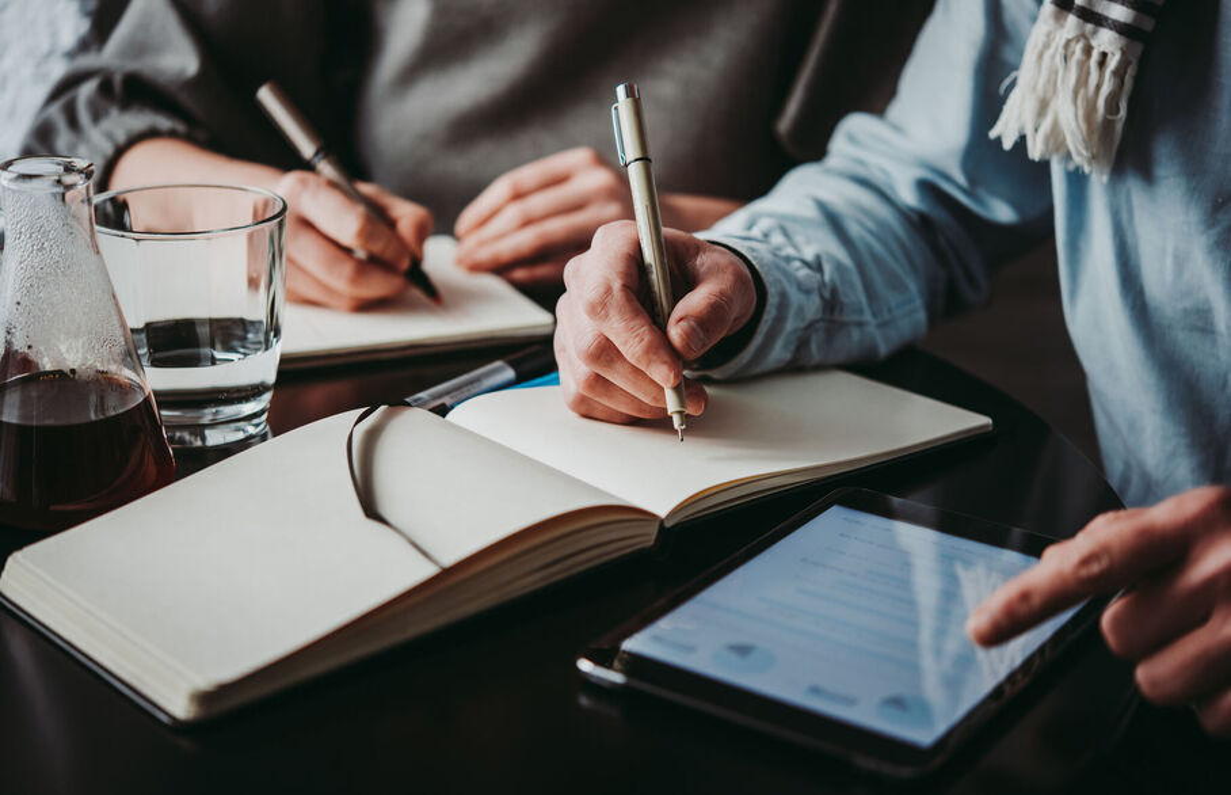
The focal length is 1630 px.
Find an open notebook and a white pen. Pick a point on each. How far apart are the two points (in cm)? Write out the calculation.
Open notebook: at (416, 319), depth ≈ 72.5 cm
White pen: at (647, 224), depth ≈ 59.6 cm
Gap across the image ≈ 10.4 cm
Depth gap = 72.5 - 59.6 = 12.9 cm
Straight-line distance = √(gap across the image² + depth gap²) = √(10.4² + 12.9²) = 16.6 cm
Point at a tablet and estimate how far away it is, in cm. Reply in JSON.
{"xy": [846, 631], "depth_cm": 47.2}
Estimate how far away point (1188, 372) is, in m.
0.702
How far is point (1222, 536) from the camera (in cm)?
45.0
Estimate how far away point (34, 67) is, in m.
0.959
